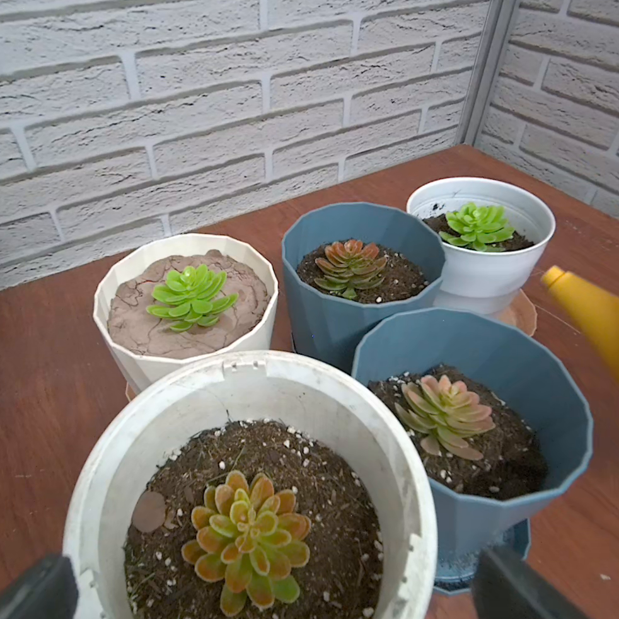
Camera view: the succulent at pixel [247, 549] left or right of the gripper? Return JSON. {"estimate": "left"}
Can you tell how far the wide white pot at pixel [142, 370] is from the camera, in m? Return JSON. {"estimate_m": 0.284}
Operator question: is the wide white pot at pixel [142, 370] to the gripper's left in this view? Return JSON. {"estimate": true}
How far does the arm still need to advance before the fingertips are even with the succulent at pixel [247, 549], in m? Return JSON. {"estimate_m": 0.074}
